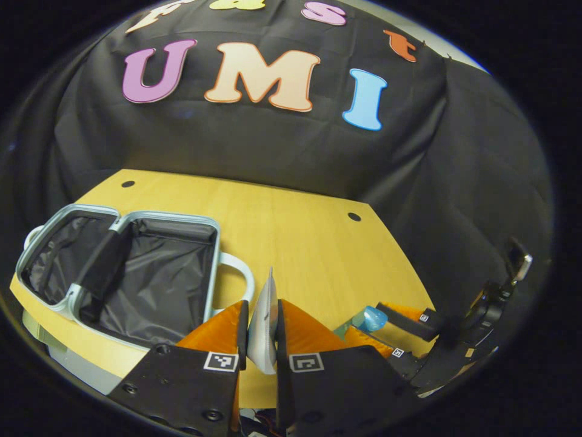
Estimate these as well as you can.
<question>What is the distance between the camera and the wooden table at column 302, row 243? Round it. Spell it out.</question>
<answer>Nineteen inches.</answer>
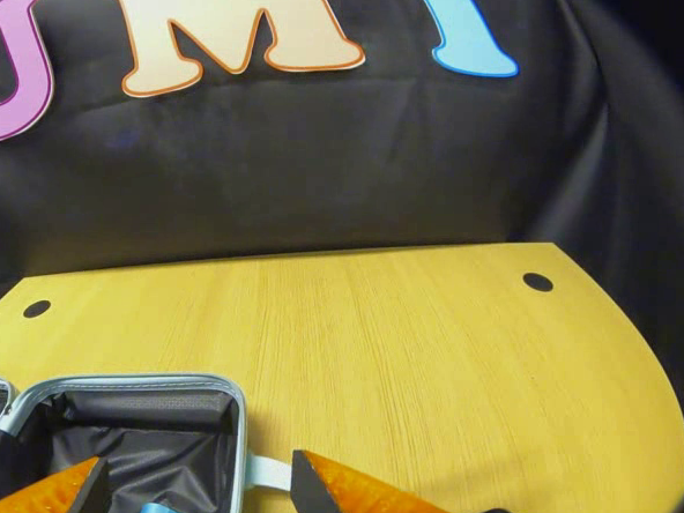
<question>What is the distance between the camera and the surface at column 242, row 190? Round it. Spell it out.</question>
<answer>Twenty-three inches.</answer>
